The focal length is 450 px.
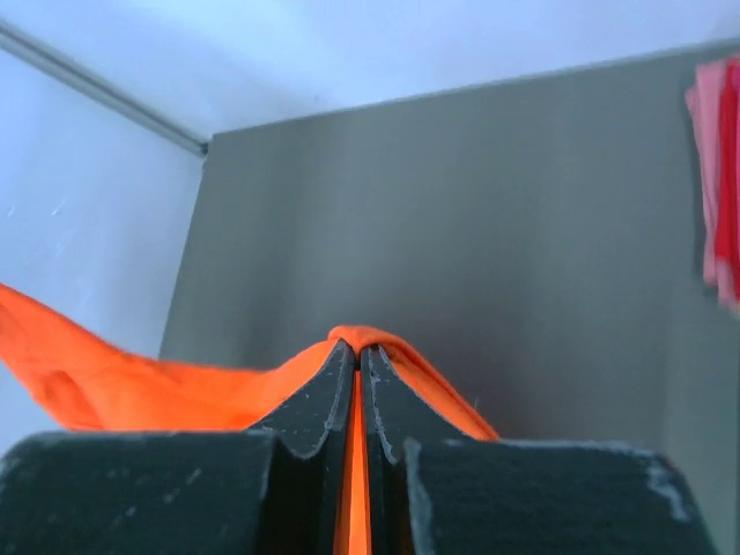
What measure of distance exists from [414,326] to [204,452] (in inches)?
20.69

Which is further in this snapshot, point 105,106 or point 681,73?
point 105,106

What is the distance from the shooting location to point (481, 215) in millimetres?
541

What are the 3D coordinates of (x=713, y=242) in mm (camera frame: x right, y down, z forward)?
(298, -34, 388)

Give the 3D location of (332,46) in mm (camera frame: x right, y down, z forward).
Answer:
(-47, -292, 560)

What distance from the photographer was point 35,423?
724mm

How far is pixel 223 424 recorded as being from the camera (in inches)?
7.60

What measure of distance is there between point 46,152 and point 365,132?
0.500 metres

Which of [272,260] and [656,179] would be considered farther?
[272,260]

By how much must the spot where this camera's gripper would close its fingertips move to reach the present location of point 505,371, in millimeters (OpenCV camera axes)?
(150, 77, 337)

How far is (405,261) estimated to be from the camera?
1.904 ft

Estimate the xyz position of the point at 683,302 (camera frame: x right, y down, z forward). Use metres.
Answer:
(0.292, 0.020, 0.417)

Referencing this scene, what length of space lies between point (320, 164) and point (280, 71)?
14.2 cm

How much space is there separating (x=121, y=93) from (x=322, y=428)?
87.1 centimetres

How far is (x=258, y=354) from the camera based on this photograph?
0.676 metres

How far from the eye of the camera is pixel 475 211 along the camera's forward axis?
545 mm

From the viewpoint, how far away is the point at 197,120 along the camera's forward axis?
0.833 meters

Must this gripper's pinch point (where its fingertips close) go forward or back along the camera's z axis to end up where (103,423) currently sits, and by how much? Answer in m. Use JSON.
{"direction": "forward", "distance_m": 0.050}

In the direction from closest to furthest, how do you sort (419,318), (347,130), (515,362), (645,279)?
(645,279) → (515,362) → (419,318) → (347,130)

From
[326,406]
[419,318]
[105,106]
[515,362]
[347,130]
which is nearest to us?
[326,406]

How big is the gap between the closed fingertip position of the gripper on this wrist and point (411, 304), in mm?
417

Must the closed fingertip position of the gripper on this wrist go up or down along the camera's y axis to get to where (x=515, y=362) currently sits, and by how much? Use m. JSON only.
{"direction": "down", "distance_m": 0.066}

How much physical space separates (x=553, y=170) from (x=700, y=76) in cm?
15.1

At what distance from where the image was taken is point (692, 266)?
0.420 m

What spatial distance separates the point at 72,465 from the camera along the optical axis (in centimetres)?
3.3

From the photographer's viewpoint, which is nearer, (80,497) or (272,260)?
(80,497)

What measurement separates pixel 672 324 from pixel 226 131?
77.0cm
